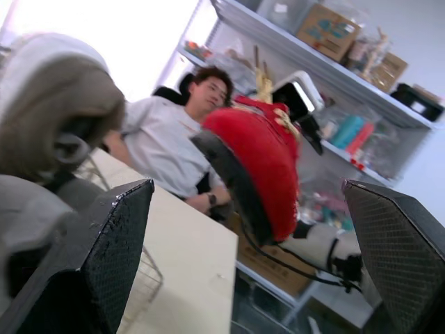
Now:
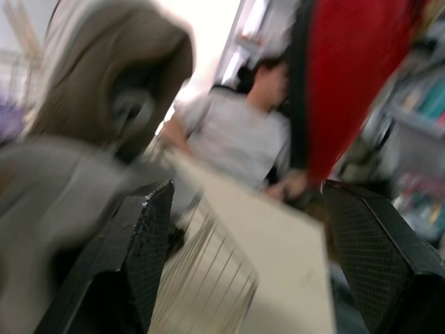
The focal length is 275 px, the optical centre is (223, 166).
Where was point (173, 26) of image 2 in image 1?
[112, 92]
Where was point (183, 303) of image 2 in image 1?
hidden
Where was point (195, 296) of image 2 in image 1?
hidden
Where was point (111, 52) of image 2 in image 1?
[60, 106]
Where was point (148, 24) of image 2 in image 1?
[92, 89]
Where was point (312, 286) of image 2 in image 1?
[218, 287]
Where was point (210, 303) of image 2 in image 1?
hidden
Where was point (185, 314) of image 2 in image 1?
hidden
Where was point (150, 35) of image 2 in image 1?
[93, 98]
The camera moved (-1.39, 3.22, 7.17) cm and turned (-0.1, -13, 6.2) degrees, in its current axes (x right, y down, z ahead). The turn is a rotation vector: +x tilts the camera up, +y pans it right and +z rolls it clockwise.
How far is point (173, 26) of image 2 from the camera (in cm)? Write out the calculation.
Match in image 1: (112, 92)
Lens distortion: small
Corrected for the turn = (112, 92) rotated by (0.1, 13, -6.2) degrees = (173, 105)
Disparity in y = 105 - 26 = 79 px
Pixels from centre = 105 - 166 = -61 px
Depth = (focal length * move down - pixels from centre * move ahead) / disparity = (275 * 3.22 - (-61) * 7.17) / 79 = (885.5 - (-437.37)) / 79 = 1322.87 / 79 = 16.7 cm
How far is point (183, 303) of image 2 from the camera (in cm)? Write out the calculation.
Match in image 1: hidden, so can't triangulate
Depth by eye ≈ 33.8 cm
